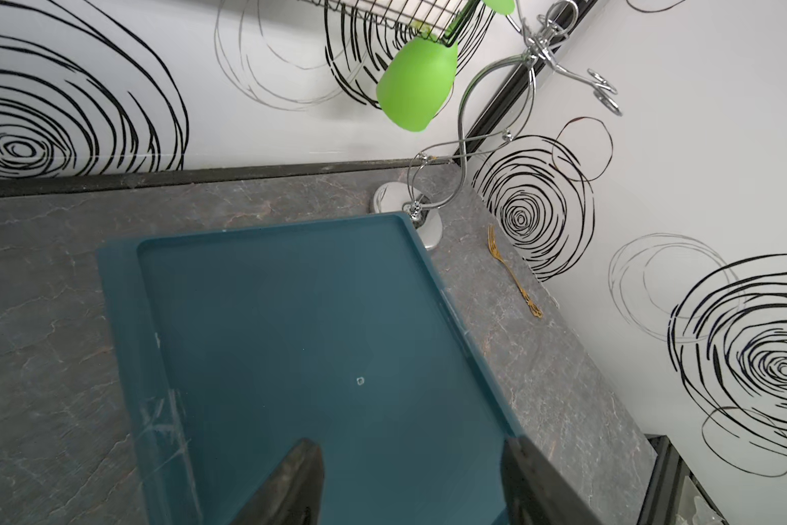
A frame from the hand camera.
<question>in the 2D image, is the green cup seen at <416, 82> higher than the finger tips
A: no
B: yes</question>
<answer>B</answer>
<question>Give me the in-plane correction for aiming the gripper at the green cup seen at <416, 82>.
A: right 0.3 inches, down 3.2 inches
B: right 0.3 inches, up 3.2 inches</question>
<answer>B</answer>
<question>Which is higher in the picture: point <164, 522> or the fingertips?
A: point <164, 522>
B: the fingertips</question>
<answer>B</answer>
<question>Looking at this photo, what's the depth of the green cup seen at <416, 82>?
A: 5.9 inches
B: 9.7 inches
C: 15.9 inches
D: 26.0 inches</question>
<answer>C</answer>
